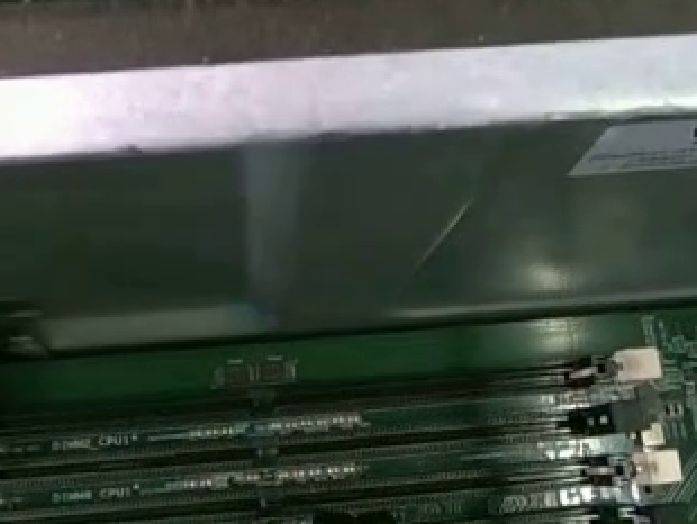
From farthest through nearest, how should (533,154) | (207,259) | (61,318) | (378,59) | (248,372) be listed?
(248,372), (61,318), (207,259), (533,154), (378,59)

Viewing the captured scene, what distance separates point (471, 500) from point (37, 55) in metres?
0.16

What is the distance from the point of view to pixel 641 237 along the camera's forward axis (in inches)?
5.67

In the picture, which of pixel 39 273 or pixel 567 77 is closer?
pixel 567 77

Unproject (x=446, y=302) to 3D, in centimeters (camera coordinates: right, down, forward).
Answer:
(2.0, 0.8, 18.3)

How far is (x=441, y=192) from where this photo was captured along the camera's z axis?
0.359 feet

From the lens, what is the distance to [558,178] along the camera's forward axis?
4.32 inches

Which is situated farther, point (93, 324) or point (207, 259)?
point (93, 324)

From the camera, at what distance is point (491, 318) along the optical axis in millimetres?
198

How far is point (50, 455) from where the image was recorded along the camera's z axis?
0.19m

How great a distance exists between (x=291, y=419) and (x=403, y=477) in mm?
27

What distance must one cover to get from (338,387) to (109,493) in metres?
0.05

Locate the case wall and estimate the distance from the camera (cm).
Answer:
[259,228], 12.4 cm

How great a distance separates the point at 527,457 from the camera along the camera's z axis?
196 millimetres

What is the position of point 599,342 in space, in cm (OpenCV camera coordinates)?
(5.6, 1.8, 20.5)

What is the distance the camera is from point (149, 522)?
0.19 meters

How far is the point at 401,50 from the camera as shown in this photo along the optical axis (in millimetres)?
54
